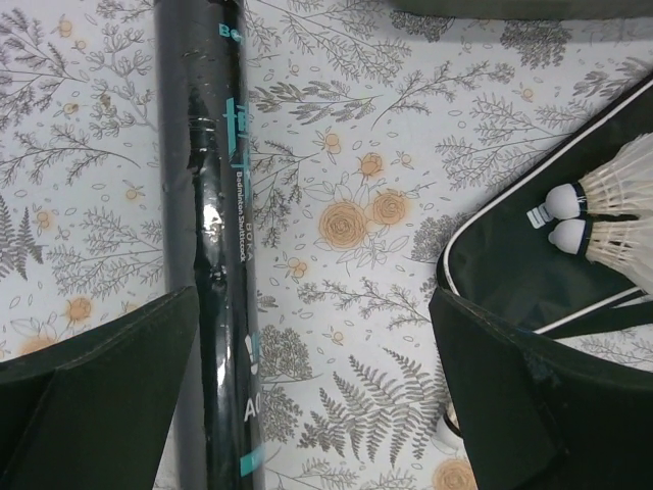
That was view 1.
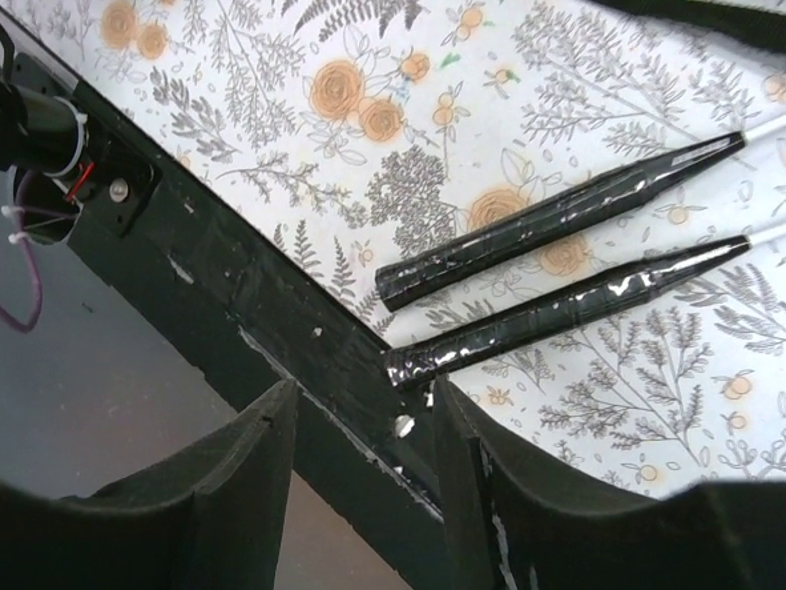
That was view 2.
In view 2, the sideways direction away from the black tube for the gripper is left.
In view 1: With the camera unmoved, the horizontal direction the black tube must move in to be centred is right.
